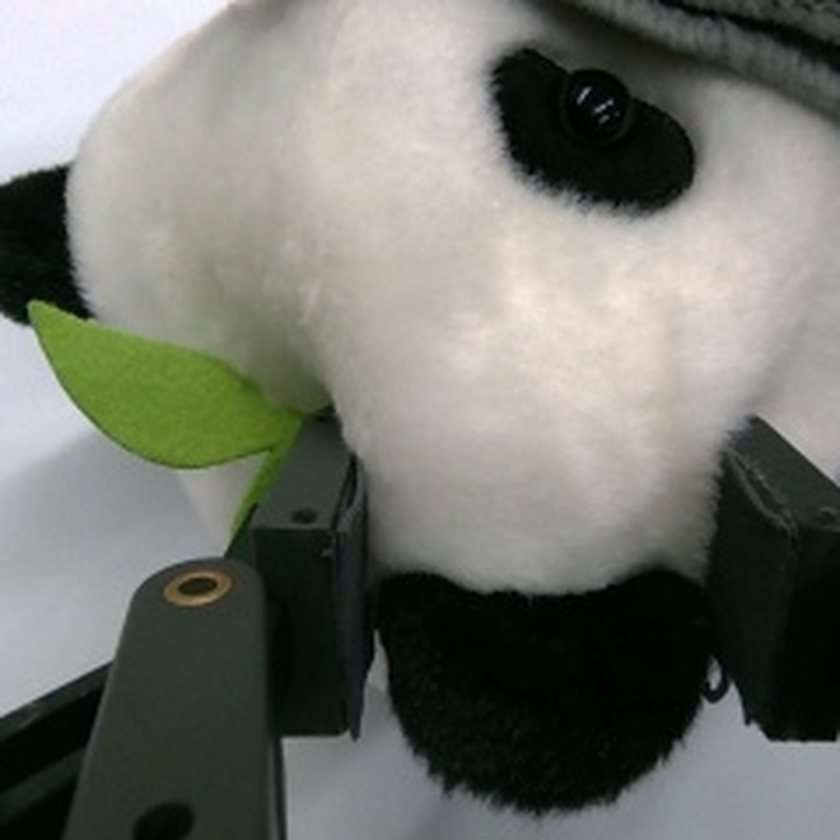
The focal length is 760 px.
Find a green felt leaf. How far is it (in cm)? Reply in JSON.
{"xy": [152, 393], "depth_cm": 10.0}
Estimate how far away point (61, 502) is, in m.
0.154
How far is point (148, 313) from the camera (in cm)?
10.8
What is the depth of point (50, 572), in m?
0.145
